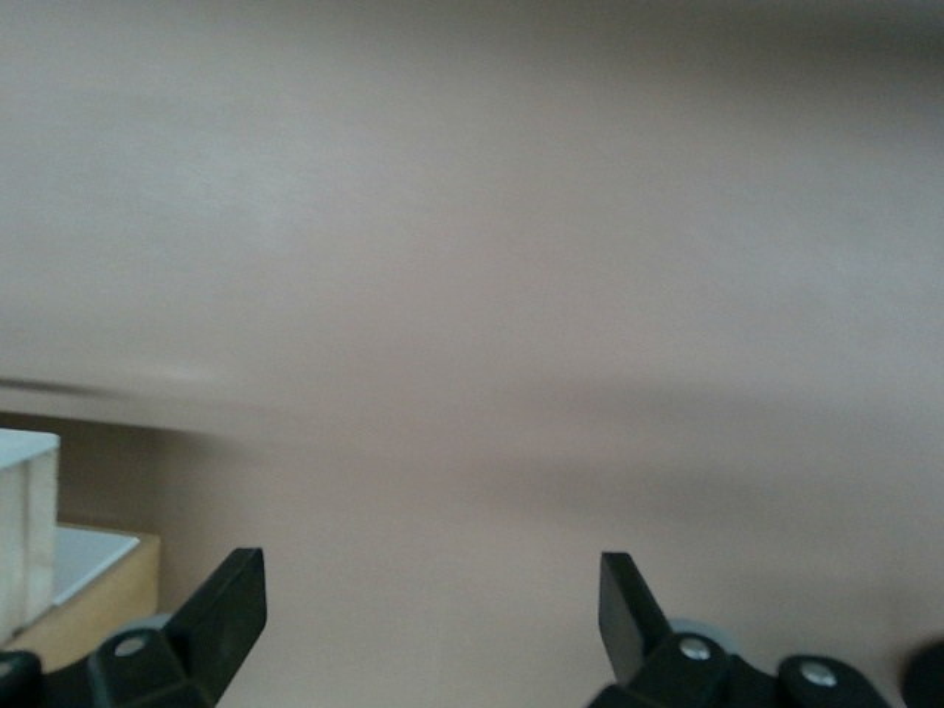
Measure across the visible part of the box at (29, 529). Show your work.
True span: about 12.7 cm
Edges: (29, 432), (29, 623)
Span in the image = 623 - 432 = 191 px
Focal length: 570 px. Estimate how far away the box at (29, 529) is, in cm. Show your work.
Depth = focal length * true span / span in the image = 570 * 12.7 / 191 = 37.9 cm
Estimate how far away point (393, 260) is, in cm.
47.6
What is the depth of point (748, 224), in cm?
47.1
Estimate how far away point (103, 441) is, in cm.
50.0
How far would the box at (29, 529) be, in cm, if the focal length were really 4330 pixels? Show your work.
Depth = focal length * true span / span in the image = 4330 * 12.7 / 191 = 287.9 cm
